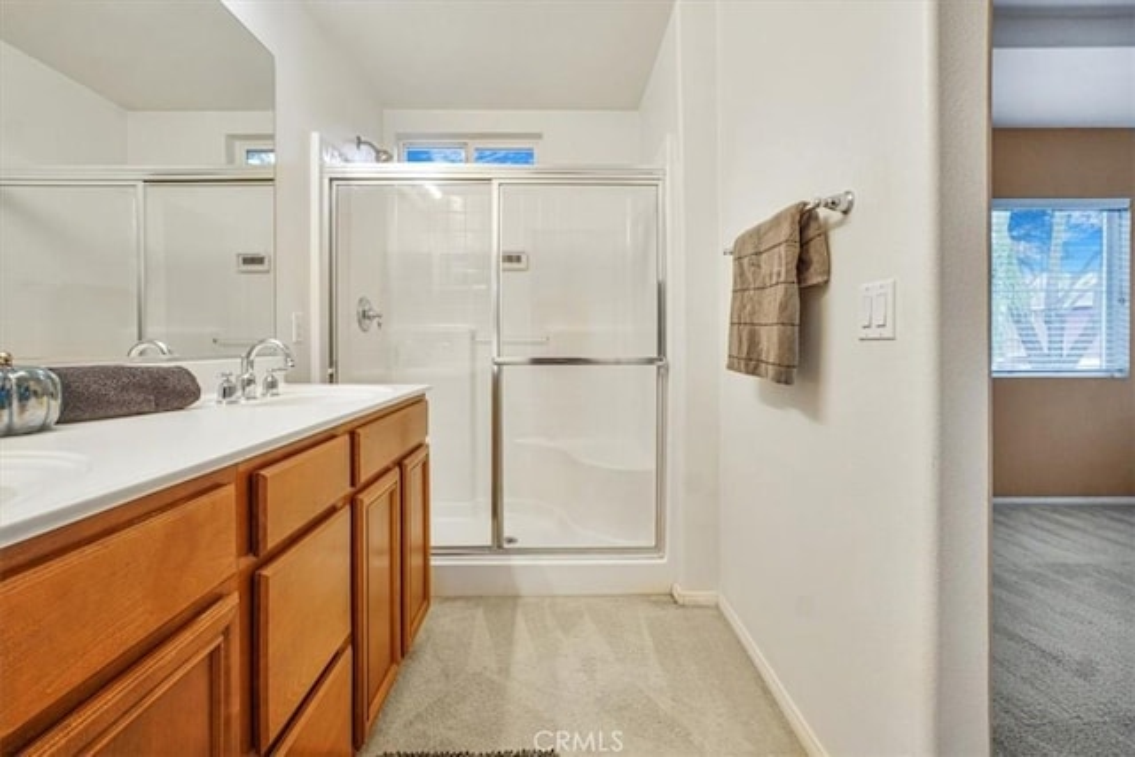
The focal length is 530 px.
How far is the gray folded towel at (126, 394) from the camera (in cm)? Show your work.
Opposite edges: (61, 396), (200, 385)
Real span: about 29.7 cm
Apparent span = sqrt((200 - 61)^2 + (396 - 385)^2) = 139 px
Depth = focal length * real span / apparent span = 530 * 29.7 / 139 = 113.2 cm
